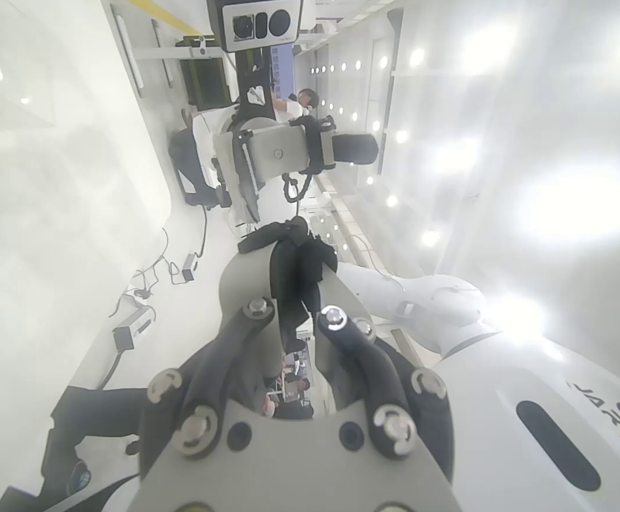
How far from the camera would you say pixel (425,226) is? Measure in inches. 203.2 in
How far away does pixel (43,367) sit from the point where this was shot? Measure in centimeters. 25.9 cm
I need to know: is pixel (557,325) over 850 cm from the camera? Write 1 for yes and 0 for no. 0
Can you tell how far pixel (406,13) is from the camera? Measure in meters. 4.919 m
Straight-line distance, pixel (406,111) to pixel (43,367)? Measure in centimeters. 623.8 cm
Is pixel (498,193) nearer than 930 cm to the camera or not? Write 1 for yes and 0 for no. 1
